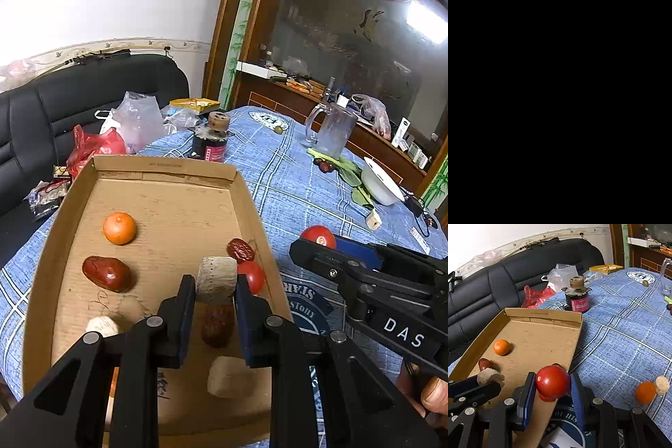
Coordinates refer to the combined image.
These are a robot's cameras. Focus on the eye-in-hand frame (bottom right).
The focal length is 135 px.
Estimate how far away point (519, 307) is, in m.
1.003
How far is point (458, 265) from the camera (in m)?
0.876
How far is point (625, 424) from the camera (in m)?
0.062
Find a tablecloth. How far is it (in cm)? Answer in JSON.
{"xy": [625, 344], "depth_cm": 22.9}
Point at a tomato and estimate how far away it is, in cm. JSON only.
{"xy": [552, 381], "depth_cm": 10.2}
